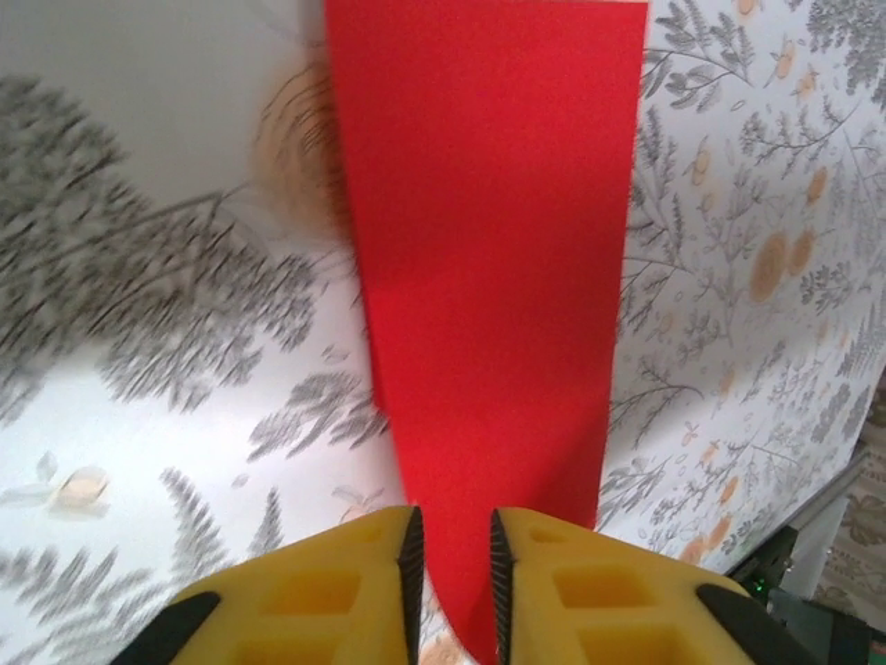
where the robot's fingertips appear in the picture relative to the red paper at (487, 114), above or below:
Below.
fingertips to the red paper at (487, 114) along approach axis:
8 centimetres.
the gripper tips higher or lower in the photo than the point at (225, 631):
Higher.
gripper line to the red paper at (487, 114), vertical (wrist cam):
Up by 6 centimetres.
